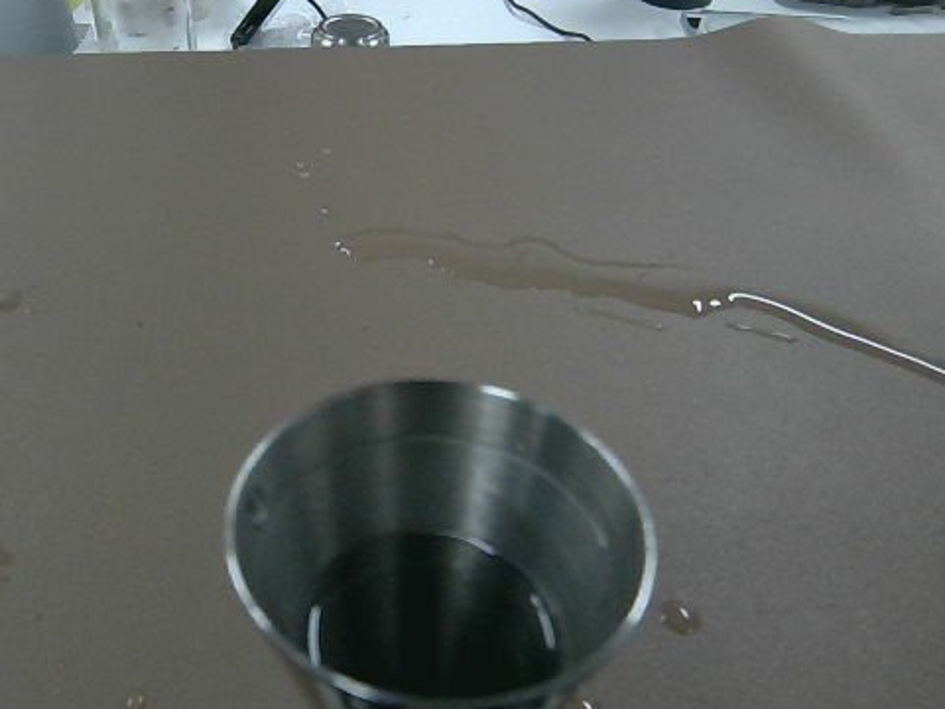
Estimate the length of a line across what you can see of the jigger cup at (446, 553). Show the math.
Physical size ~ 7.6 cm
Opposite edges: (227, 553), (654, 553)
Size in pixels = 654 - 227 = 427 px
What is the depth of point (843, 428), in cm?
28.1
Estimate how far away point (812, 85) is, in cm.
45.8
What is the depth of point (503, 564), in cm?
19.4
